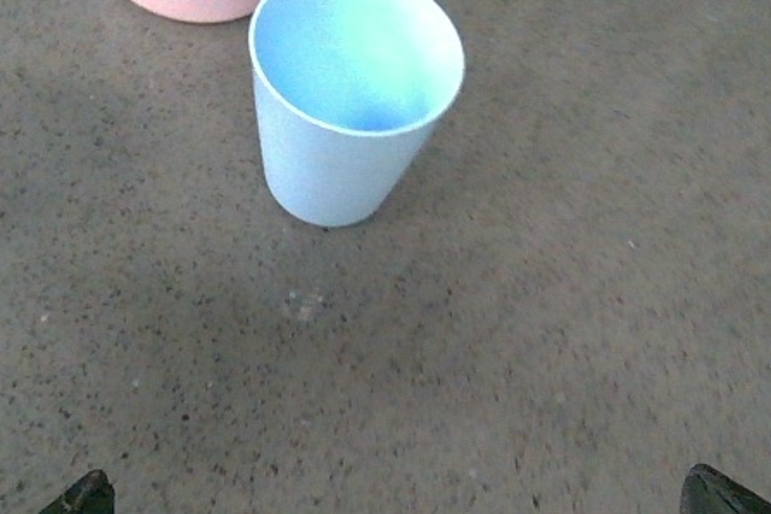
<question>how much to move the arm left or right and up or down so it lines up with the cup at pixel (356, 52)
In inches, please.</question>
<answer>left 0.1 in, up 1.1 in</answer>
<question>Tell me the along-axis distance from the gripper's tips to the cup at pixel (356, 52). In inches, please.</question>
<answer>8.8 in</answer>
